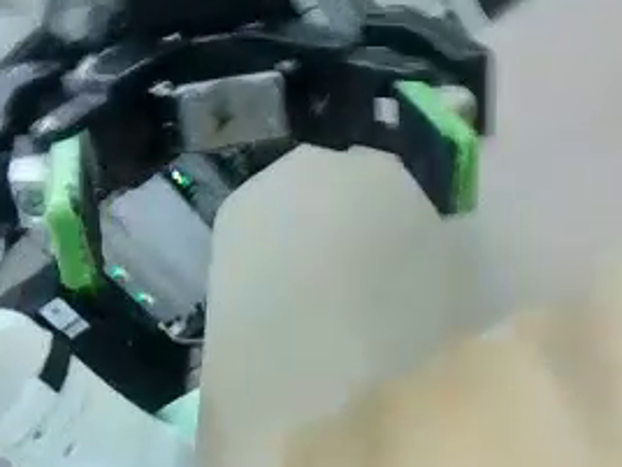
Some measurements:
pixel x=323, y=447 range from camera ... 32.6cm
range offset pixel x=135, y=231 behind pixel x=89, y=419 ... 165.5cm
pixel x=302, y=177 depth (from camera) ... 75.4cm
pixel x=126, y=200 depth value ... 229.1cm
